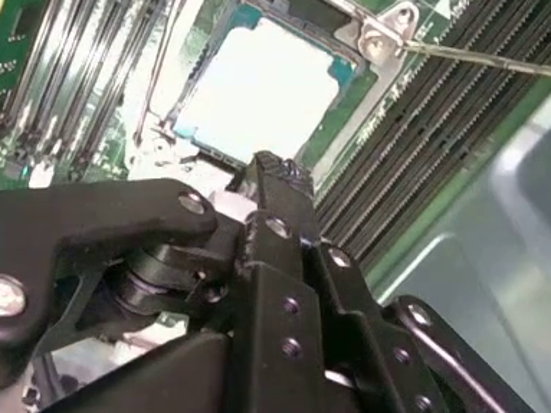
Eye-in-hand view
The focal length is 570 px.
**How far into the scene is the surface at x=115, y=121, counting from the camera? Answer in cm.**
20.8 centimetres.

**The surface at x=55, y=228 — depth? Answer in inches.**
3.3 inches.

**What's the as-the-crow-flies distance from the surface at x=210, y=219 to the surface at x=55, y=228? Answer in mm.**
38 millimetres.

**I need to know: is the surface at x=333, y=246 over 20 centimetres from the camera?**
Nope.

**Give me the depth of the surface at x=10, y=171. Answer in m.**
0.199 metres.

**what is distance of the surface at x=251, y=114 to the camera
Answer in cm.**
20.2 centimetres.

